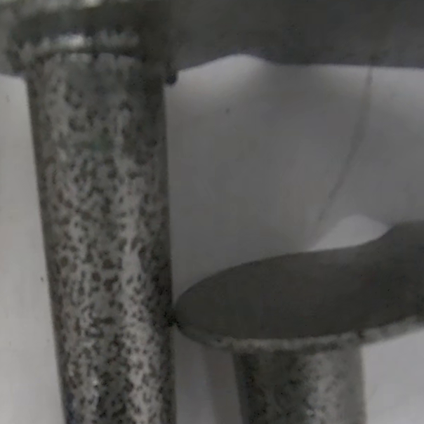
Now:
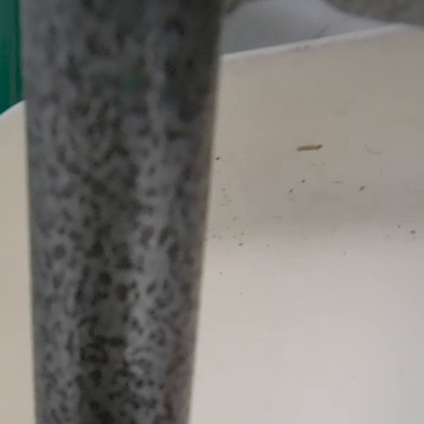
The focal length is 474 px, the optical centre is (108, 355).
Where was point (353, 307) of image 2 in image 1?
out of view
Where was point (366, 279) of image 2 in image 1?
out of view
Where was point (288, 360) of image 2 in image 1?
out of view
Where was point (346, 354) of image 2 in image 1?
out of view
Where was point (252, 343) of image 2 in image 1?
out of view
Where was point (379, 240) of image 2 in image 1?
out of view
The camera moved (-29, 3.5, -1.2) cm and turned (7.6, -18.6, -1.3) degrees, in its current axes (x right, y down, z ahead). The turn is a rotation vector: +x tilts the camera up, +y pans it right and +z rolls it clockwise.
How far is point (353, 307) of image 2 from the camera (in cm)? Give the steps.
In image 1: out of view, so can't triangulate
Estimated depth ≈ 18.3 cm
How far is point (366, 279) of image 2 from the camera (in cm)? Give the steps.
In image 1: out of view, so can't triangulate
Estimated depth ≈ 18.0 cm
